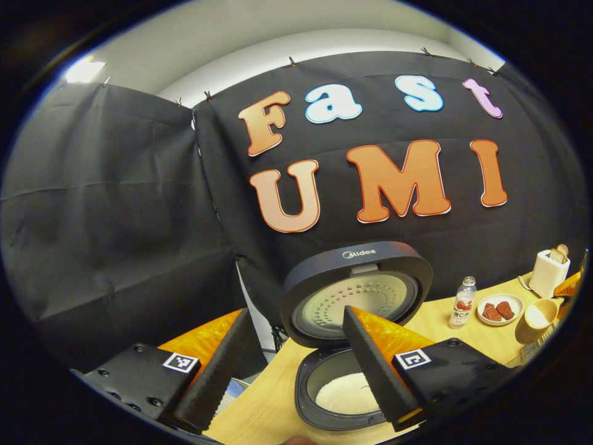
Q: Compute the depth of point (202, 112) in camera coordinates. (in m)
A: 0.93 m
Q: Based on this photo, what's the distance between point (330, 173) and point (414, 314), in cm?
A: 60 cm
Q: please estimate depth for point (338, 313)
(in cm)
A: 28 cm
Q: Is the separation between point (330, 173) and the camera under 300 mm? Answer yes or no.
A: no
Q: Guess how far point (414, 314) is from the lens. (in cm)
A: 25 cm
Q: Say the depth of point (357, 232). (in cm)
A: 72 cm
